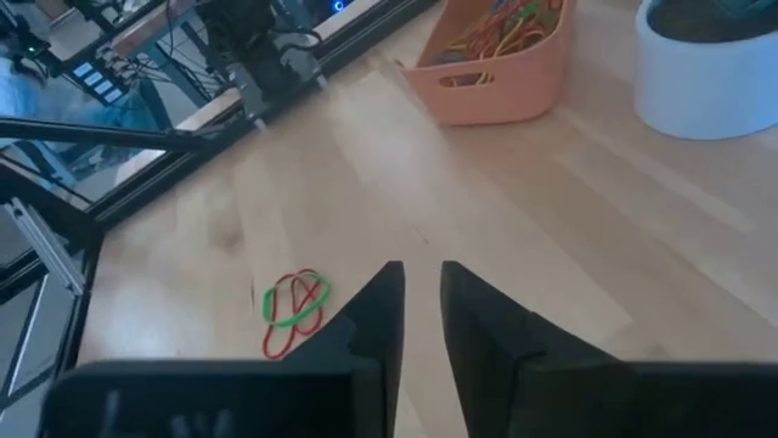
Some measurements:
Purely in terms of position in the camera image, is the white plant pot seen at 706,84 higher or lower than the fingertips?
The white plant pot seen at 706,84 is higher in the camera image.
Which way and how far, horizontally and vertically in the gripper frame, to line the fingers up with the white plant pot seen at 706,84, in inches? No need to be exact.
You'd move 7in right and 2in up.
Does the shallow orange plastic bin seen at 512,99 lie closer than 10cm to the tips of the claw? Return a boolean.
False
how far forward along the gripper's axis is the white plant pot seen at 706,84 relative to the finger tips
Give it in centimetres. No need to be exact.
16cm.
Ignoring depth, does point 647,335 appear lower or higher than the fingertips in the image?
In the image, point 647,335 appears lower than the fingertips.
